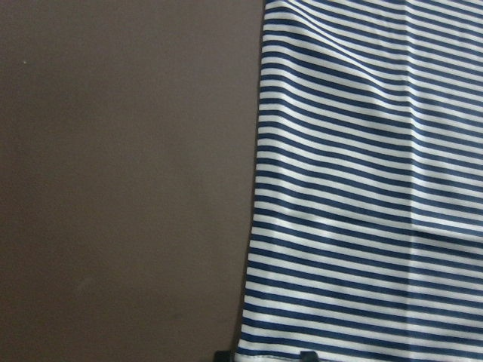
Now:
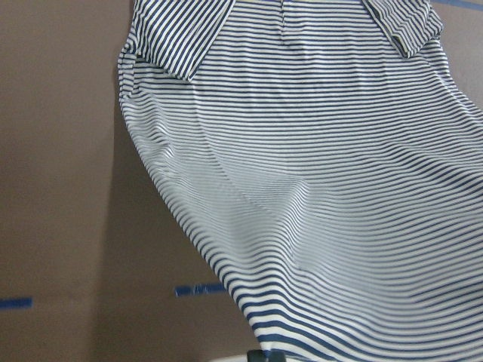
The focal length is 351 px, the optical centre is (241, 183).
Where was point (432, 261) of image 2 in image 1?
out of view
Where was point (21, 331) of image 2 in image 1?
out of view
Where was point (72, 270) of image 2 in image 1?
out of view
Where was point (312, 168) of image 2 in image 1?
out of view
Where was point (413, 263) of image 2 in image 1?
out of view
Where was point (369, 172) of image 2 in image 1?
out of view
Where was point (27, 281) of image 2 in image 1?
out of view
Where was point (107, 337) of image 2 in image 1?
out of view
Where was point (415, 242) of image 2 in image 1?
out of view
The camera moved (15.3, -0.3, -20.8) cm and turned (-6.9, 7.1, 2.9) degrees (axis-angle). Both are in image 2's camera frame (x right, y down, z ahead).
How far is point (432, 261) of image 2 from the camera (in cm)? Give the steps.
Same point in image 1: out of view, so can't triangulate
Depth by eye ≈ 36.2 cm
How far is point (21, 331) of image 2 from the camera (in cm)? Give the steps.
Same point in image 1: out of view, so can't triangulate
Depth by eye ≈ 35.6 cm
